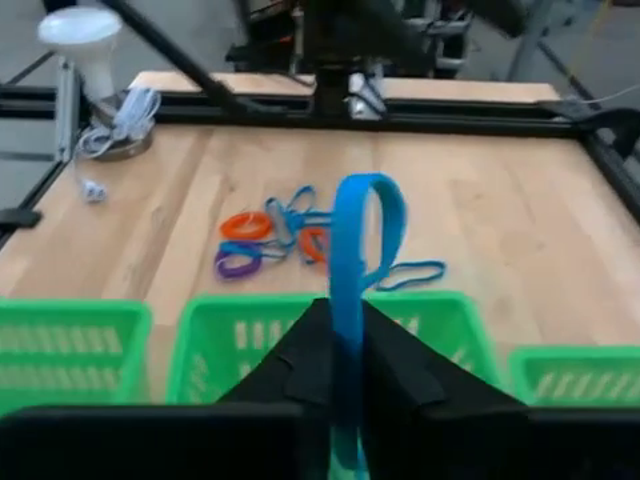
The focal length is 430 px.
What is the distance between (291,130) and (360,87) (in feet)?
0.396

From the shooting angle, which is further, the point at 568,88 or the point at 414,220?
the point at 568,88

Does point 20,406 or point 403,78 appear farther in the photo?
point 403,78

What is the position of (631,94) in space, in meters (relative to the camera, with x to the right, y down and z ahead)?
(1.882, -0.885, 2.694)

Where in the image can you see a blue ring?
[363, 254]

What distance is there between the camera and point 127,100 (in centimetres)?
56.2

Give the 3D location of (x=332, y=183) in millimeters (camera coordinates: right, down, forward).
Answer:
(15, -73, 555)

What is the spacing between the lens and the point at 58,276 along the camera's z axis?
0.428 m

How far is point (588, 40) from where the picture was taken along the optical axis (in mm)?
3271

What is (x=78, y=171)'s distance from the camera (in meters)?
0.556

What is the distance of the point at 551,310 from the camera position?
1.391 ft

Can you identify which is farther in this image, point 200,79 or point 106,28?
point 200,79

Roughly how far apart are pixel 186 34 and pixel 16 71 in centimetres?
108.5

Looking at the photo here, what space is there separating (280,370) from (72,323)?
0.136 m

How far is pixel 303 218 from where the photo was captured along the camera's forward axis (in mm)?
495

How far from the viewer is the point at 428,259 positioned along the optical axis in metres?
0.466

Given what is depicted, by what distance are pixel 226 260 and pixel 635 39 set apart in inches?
158.86

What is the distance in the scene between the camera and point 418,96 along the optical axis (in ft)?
2.348
